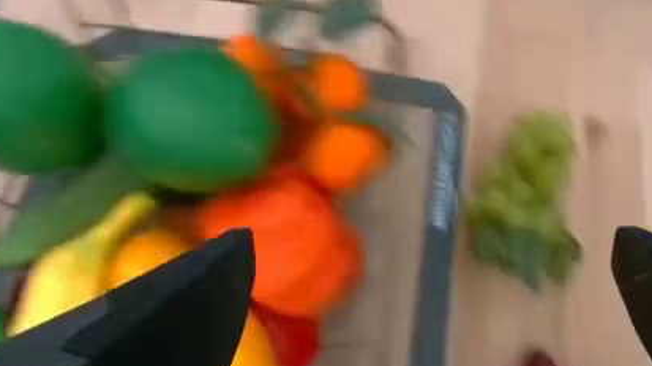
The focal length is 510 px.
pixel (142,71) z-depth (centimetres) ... 21.5
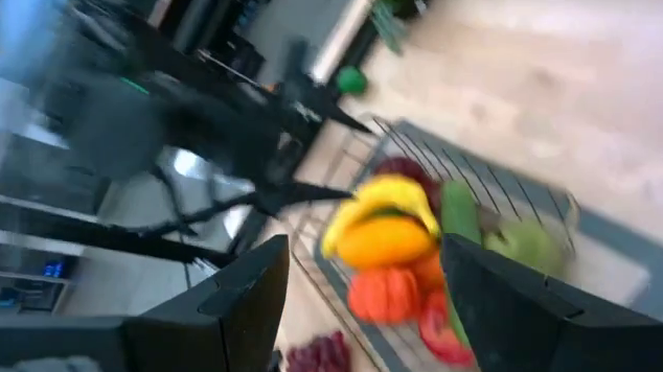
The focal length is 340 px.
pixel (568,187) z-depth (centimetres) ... 35.3
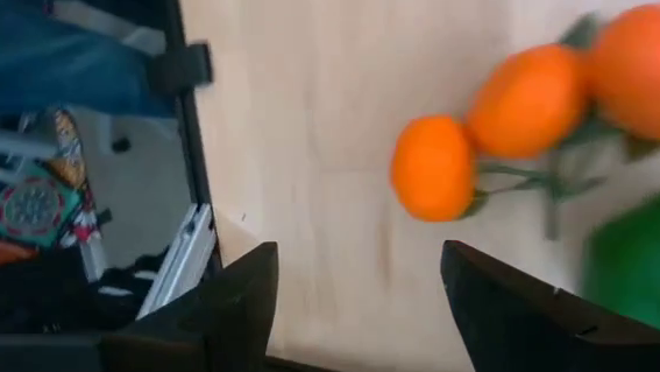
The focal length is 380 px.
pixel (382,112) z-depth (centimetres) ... 19.2
